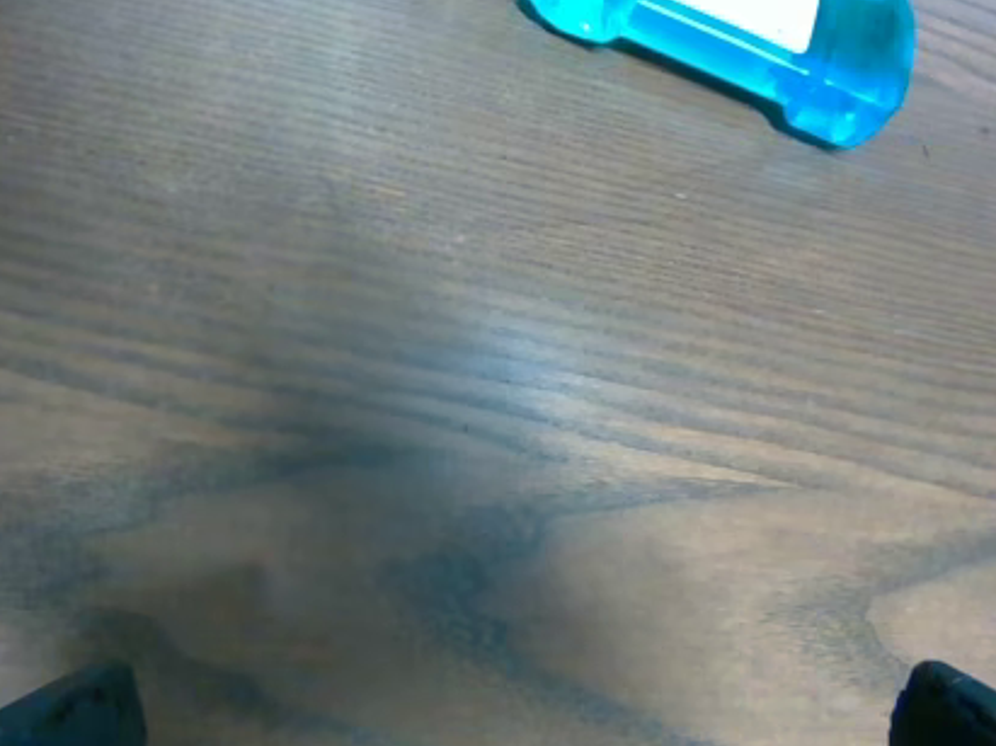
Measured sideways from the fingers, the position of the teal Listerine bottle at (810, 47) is 9.6 cm right.
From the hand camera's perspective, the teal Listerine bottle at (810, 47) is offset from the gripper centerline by 7.2 cm up.
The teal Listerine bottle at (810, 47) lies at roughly 25.0 cm from the camera.
